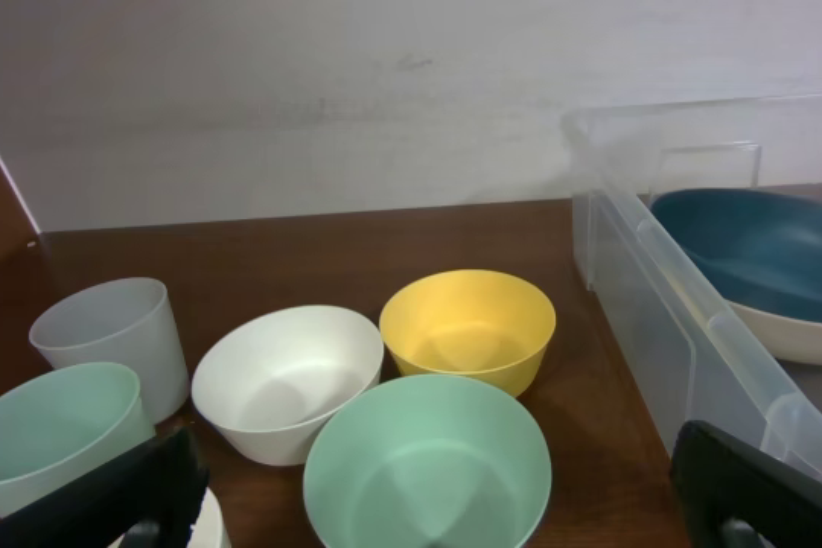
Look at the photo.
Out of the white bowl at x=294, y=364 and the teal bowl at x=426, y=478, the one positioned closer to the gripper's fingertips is the teal bowl.
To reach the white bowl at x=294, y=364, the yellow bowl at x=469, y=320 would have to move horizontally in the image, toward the left.
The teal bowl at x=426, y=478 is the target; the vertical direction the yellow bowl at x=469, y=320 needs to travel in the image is down.
